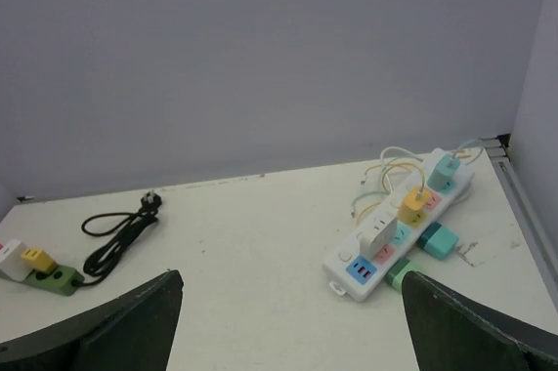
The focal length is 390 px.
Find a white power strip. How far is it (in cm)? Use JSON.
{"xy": [356, 272], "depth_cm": 54.4}
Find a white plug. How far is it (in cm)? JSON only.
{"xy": [6, 260], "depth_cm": 67.5}
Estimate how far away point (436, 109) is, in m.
0.73
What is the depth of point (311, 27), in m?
0.63
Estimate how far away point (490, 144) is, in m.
0.75
